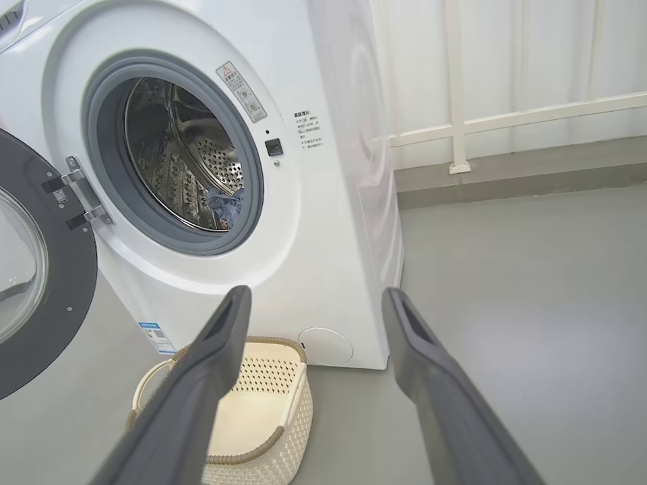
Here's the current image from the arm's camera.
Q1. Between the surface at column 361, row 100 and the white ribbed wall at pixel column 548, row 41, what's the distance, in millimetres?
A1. 823 millimetres.

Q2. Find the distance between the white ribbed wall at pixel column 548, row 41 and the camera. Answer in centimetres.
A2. 96 centimetres.

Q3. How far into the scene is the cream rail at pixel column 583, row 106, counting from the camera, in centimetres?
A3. 99 centimetres.

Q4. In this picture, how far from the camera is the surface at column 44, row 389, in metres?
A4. 0.83 metres.

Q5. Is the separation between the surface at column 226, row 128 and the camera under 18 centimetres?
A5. No.

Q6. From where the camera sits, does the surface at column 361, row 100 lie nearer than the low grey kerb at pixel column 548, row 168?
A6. Yes.

